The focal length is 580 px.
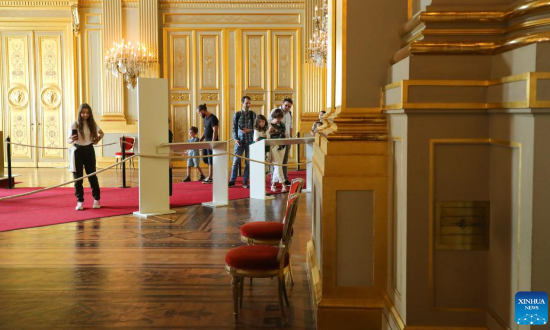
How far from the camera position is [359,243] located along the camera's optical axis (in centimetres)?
308

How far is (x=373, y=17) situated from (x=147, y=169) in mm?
4545

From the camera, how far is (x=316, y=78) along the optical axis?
13627 millimetres

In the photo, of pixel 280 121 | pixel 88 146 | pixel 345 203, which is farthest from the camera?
pixel 280 121

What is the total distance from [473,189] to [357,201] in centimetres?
70

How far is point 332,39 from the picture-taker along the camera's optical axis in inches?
135

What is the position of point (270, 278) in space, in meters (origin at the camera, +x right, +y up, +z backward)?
(-0.03, -0.87, -4.38)

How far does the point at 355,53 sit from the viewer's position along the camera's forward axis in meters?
3.08

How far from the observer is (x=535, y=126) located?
2.05 m

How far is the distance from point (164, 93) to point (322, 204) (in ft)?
14.2

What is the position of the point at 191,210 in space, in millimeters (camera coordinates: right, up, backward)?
(-1106, -601, -7662)

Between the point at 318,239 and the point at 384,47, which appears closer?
the point at 384,47

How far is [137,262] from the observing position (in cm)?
483

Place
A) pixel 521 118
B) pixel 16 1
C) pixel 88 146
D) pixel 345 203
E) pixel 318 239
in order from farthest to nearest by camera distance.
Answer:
pixel 16 1 → pixel 88 146 → pixel 318 239 → pixel 345 203 → pixel 521 118

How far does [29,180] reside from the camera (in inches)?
451

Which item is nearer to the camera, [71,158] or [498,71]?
[498,71]

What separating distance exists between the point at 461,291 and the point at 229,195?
22.2 ft

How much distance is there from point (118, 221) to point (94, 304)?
3.18 metres

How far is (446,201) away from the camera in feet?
8.35

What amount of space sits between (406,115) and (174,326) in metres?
1.81

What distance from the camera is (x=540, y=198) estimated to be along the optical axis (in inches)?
81.8

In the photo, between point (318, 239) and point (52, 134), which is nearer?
point (318, 239)

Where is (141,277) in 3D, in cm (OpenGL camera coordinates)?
(-101, -85, -436)
